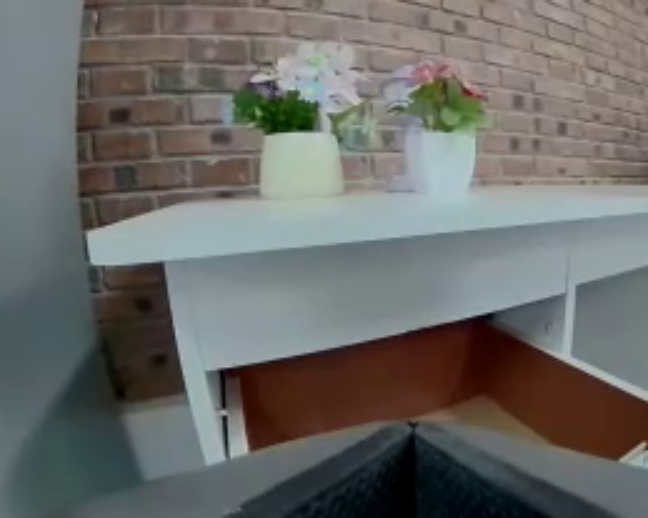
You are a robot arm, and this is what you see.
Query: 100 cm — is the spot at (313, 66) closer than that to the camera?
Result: Yes.
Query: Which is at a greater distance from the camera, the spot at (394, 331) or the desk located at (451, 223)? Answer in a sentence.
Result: Between the spot at (394, 331) and the desk located at (451, 223), the more distant from the lens is the spot at (394, 331).
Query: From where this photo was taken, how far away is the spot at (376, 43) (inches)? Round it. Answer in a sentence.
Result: Along the camera's viewing axis, the spot at (376, 43) is 30 in out.
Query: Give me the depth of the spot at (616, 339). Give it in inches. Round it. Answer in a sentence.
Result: The spot at (616, 339) has a depth from the camera of 28 in.
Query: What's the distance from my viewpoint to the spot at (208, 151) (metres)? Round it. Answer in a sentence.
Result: Looking through the camera, the spot at (208, 151) is about 0.72 m away.
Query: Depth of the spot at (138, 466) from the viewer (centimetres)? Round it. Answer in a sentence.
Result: From the viewpoint of this photo, the spot at (138, 466) is 76 cm away.
